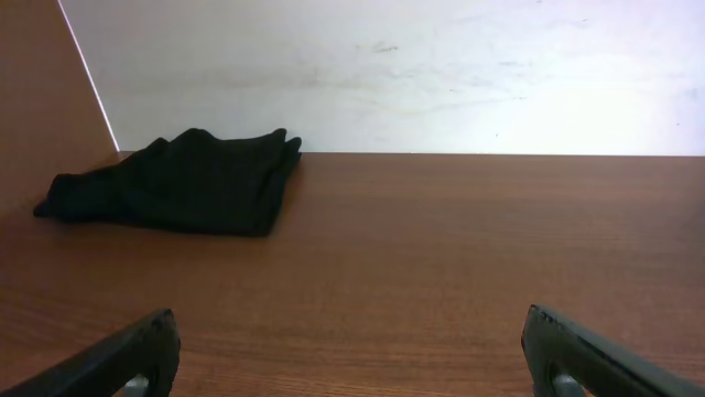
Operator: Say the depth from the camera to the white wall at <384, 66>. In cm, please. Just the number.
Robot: 56.1
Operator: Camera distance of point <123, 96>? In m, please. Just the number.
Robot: 0.649
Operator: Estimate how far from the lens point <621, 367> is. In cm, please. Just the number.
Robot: 6.3
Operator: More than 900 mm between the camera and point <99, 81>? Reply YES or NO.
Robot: NO
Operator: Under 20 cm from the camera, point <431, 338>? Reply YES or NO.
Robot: NO
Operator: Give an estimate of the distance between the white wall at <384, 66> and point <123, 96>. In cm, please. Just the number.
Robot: 47.8
